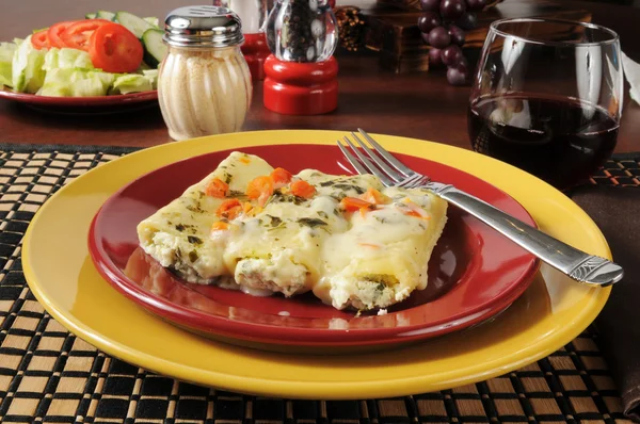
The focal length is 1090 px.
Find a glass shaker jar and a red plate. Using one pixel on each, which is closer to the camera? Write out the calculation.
Glass shaker jar: at (204, 72), depth ≈ 78.9 cm
Red plate: at (306, 321), depth ≈ 49.6 cm
Depths: 49.6 < 78.9
Answer: red plate
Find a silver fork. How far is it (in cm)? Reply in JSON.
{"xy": [483, 213], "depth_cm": 57.2}
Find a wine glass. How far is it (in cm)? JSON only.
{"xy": [548, 97], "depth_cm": 69.4}
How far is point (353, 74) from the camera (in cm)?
104.0
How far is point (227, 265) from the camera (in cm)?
53.1
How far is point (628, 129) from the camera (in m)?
0.869
